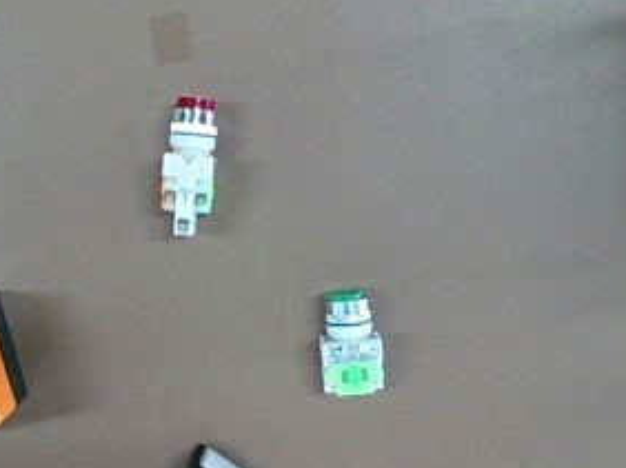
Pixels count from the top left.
depth reading for the spot at (x=489, y=320) (centimeters) ... 56.4
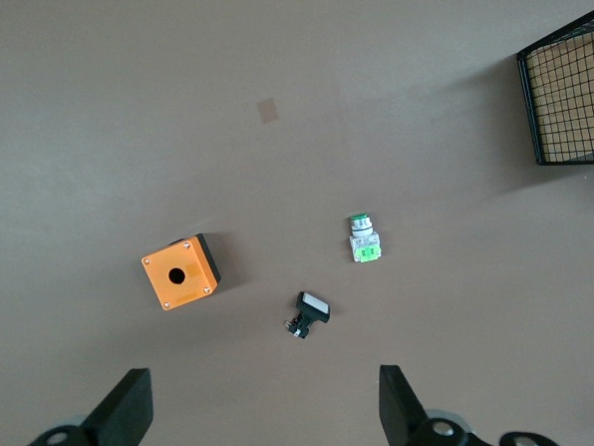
depth reading for the spot at (x=215, y=176) (centimeters) ... 54.2
